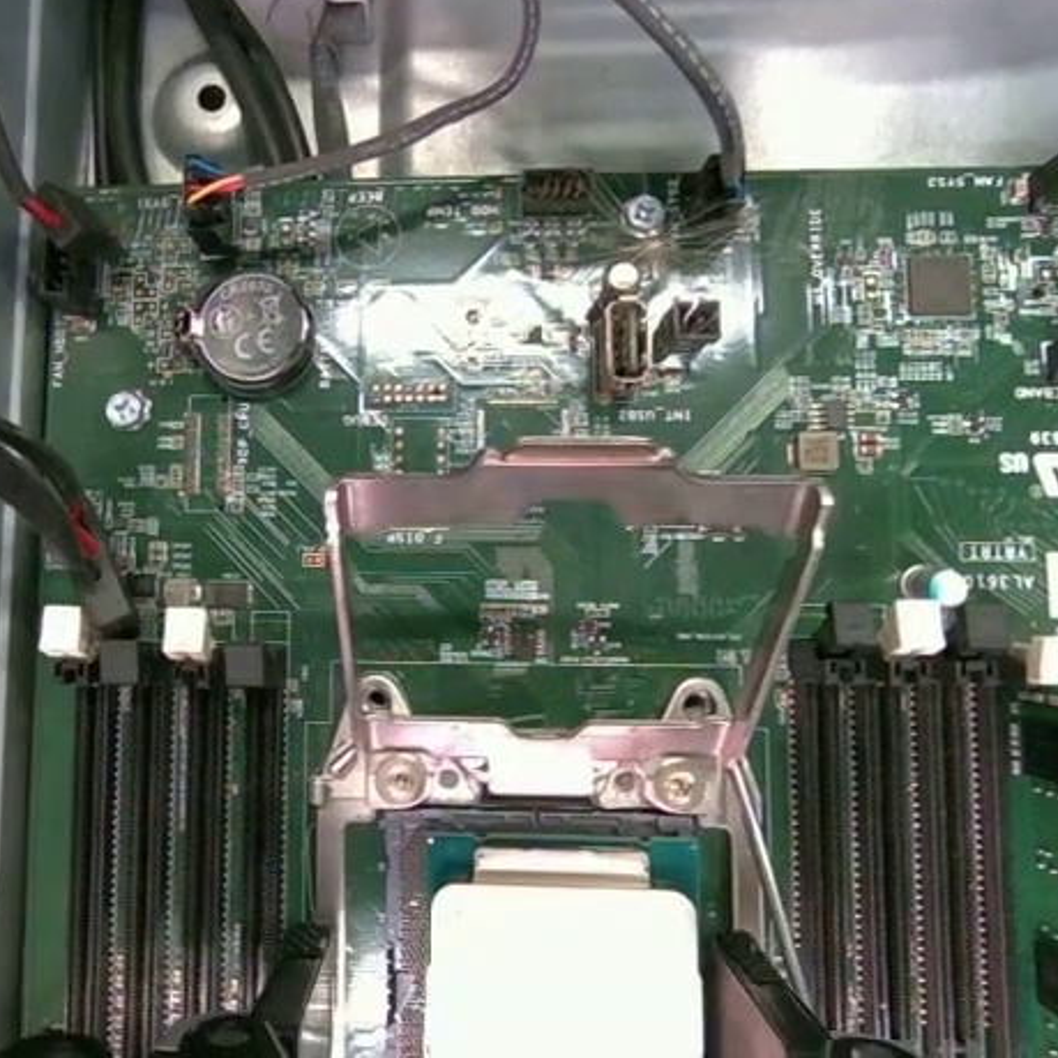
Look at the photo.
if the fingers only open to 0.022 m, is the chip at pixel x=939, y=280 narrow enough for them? Yes.
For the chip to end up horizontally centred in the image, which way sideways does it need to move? Left.
